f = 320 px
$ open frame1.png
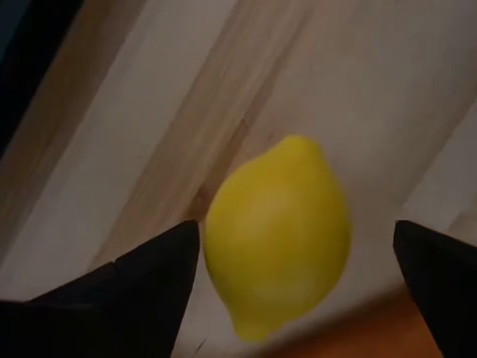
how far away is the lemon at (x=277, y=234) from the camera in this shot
9.5 cm

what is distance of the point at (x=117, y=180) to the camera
11.2 cm

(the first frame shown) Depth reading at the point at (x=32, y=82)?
10.4 cm

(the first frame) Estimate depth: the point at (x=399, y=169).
11.4 cm

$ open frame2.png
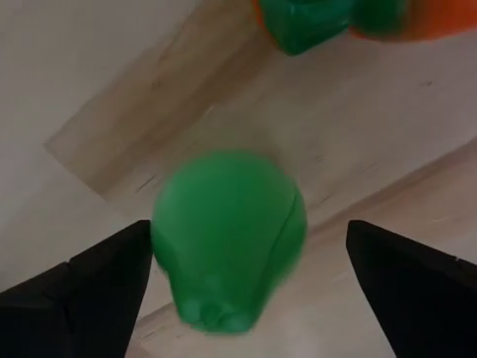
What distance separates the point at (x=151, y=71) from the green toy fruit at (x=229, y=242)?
6.0 cm

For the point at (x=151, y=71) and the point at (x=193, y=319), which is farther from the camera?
the point at (x=151, y=71)

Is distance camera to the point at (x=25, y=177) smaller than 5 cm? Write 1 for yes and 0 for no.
0

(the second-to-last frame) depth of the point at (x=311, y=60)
10.8 cm

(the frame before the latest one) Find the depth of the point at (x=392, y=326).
11.6 cm

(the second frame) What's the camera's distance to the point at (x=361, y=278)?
10.0 cm

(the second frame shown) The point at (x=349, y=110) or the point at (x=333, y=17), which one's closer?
the point at (x=333, y=17)

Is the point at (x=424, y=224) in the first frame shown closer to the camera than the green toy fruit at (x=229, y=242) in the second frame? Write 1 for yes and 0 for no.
0

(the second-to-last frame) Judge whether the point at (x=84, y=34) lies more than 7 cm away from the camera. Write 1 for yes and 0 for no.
1

